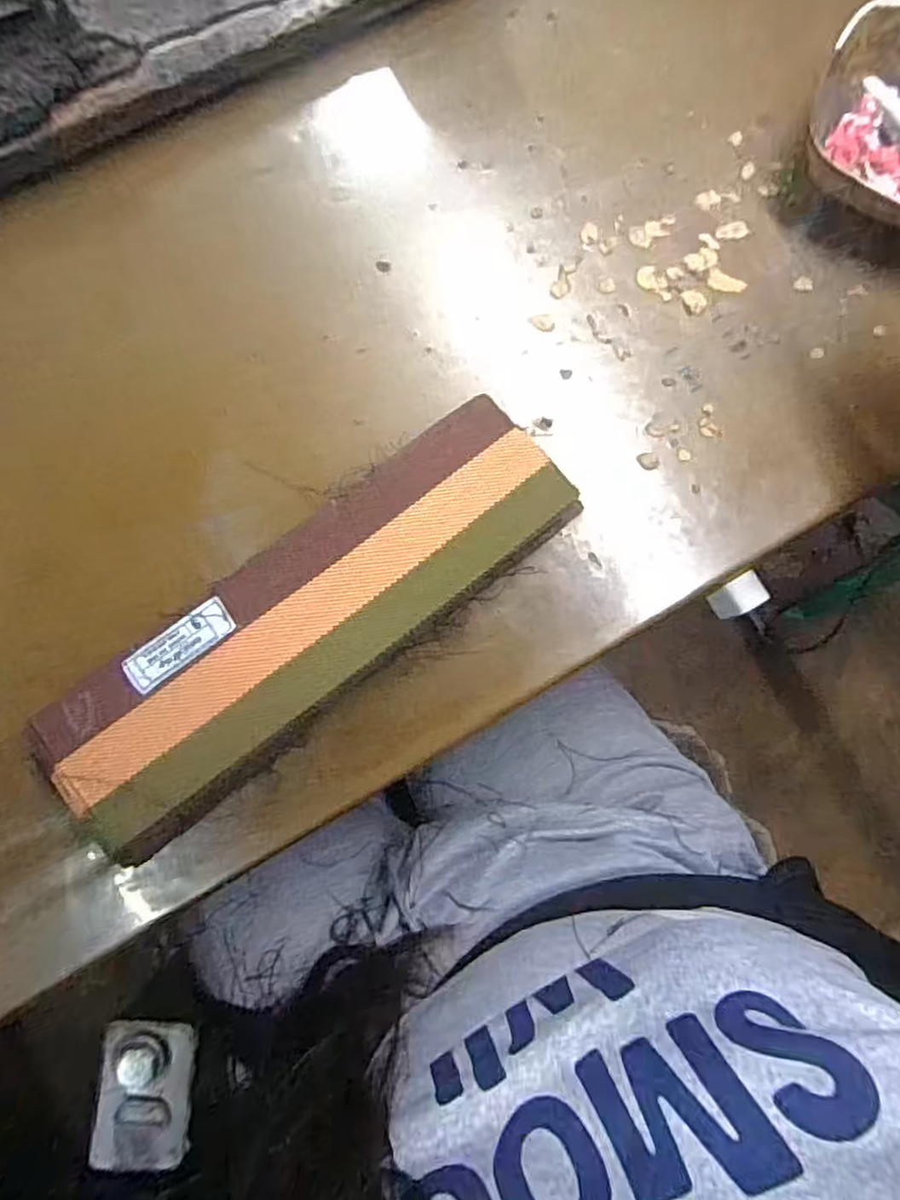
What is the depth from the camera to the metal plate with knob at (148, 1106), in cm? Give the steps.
Edge pixels: (146, 1020), (135, 1174)
Real span across the view: about 18.8 cm
Apparent span = sqrt((146 - 135)^2 + (1174 - 1020)^2) = 154 px
Focal length: about 660 px
Depth = focal length * real span / apparent span = 660 * 18.8 / 154 = 80.6 cm
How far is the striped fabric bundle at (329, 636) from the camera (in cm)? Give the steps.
Edge pixels: (66, 808), (536, 447)
Real span across the view: about 31.9 cm
Apparent span = sqrt((536 - 66)^2 + (808 - 447)^2) = 593 px
Depth = focal length * real span / apparent span = 660 * 31.9 / 593 = 35.5 cm
